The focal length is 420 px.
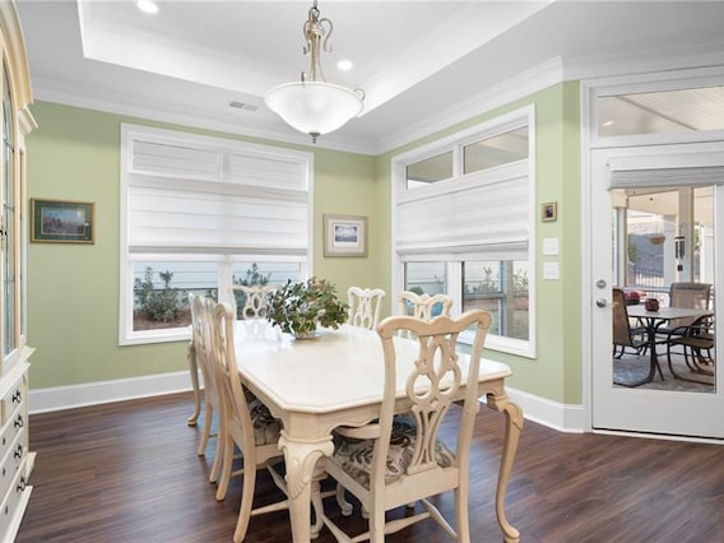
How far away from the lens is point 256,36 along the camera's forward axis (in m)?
3.22

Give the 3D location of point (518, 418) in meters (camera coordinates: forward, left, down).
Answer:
(1.82, -0.68, 0.64)

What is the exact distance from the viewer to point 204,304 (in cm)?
209

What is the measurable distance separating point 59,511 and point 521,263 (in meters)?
3.46

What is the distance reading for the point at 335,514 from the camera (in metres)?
2.07

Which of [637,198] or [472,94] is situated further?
[472,94]

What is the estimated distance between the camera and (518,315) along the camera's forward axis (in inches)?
144

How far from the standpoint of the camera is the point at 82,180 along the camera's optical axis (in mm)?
3574

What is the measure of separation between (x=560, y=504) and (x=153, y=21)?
4011 mm

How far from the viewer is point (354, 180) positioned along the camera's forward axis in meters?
5.02

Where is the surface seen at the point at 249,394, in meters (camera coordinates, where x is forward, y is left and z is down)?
(2.43, 0.66, 0.72)

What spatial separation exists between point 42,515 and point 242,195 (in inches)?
120

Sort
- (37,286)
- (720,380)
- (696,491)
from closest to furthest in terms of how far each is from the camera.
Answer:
(696,491)
(720,380)
(37,286)

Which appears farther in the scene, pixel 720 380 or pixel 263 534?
pixel 720 380

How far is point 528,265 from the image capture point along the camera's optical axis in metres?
3.46

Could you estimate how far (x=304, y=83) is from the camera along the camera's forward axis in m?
2.14

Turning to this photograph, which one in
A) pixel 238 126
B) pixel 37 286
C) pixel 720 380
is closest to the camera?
pixel 720 380

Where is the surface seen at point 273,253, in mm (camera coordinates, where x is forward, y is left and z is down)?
(4512, 957, -199)

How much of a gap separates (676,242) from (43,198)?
4.85m

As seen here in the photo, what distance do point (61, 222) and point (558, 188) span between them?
158 inches

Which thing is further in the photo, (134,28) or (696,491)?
(134,28)

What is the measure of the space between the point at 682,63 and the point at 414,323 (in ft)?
9.71

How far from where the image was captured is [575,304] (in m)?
3.11
